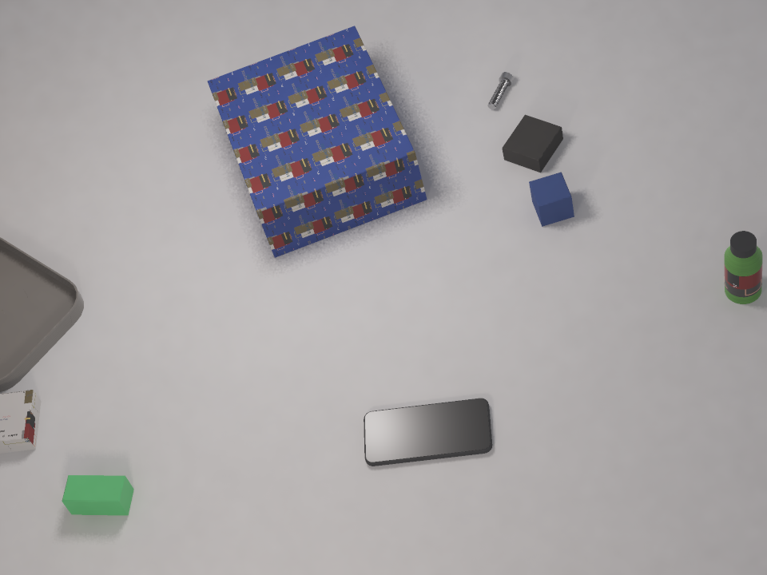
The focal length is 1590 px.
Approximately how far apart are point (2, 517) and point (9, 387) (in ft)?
0.608

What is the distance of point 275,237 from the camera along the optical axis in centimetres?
204.2

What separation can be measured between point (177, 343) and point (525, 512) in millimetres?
512

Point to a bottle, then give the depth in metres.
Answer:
[743, 268], 1.849 metres

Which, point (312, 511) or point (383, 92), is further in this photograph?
point (383, 92)

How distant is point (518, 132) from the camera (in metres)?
2.087

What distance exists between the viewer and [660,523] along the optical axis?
5.773 feet

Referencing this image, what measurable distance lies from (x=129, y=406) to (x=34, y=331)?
7.49 inches

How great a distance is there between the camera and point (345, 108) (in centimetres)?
206.9

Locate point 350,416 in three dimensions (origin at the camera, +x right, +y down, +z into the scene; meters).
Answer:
(-0.040, 0.155, 1.912)

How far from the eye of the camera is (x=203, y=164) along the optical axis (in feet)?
7.185

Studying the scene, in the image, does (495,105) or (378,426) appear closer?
(378,426)

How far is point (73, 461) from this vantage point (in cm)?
194.6

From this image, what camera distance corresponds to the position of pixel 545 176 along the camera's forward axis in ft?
6.612

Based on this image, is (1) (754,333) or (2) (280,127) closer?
(1) (754,333)

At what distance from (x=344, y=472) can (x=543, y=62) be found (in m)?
0.669

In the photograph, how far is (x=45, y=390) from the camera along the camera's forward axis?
2016 mm

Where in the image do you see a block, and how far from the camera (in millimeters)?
[97,495], 1867 millimeters

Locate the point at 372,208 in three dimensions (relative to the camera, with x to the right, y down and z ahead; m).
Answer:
(-0.014, -0.102, 2.061)
